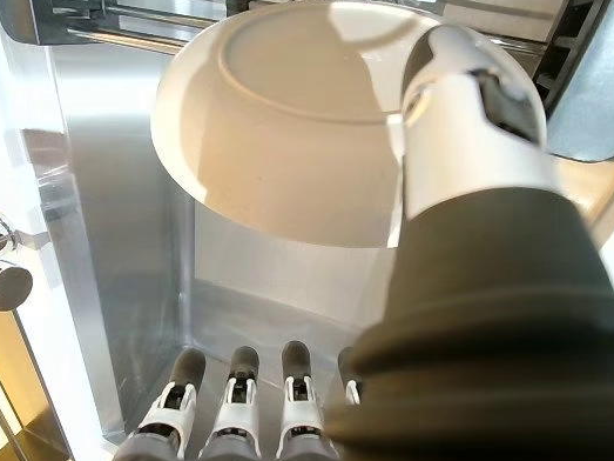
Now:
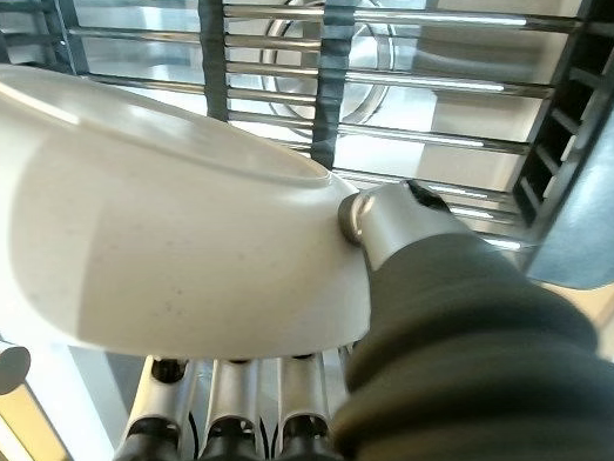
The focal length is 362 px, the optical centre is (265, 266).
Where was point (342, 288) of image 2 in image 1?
[329, 165]
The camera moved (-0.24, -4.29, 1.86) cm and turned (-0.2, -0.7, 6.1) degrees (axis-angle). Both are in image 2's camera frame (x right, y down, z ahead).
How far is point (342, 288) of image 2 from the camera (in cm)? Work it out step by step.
Match in image 1: (329, 165)
Lens distortion: small
Corrected for the turn = (329, 165) rotated by (0.2, 0.7, -6.1) degrees = (322, 157)
Shift in y = 157 − 288 = -131 px
Pixels from centre = 157 − 266 = -109 px
Depth = (focal length × move down − pixels from centre × move ahead) / shift = (362 × (-4.29) − (-109) × 1.86) / (-131) = (-1552.98 − (-202.74)) / (-131) = -1350.24 / (-131) = 10.3 cm
